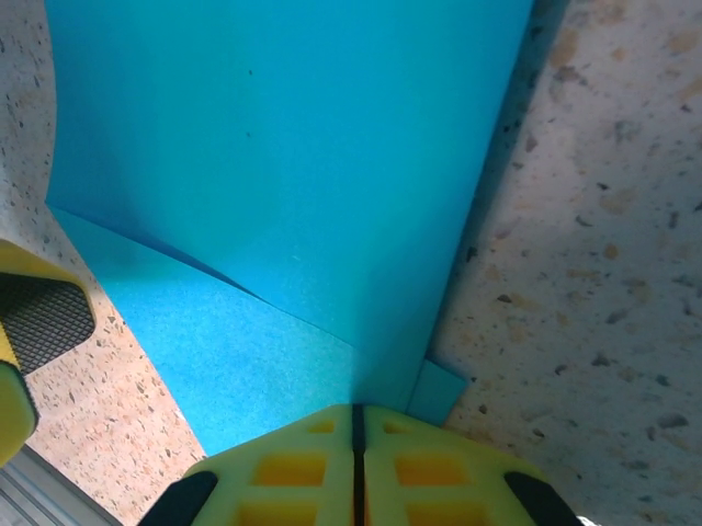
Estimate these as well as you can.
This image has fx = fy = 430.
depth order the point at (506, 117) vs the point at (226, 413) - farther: the point at (226, 413)
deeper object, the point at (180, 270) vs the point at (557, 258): the point at (180, 270)
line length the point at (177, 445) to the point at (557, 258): 14cm
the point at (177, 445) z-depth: 14cm
